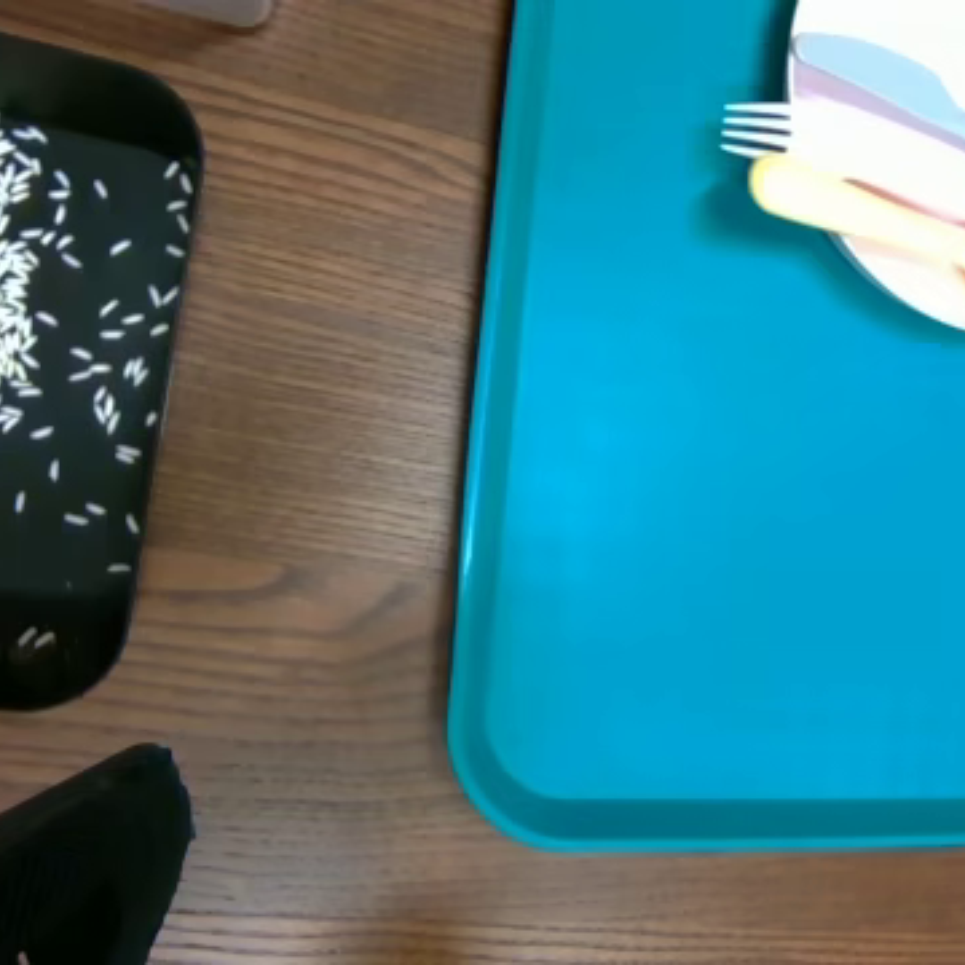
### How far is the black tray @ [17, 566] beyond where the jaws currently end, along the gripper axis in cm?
approx. 16.3 cm

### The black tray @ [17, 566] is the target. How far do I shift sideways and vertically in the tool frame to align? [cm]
left 18.4 cm, down 7.2 cm

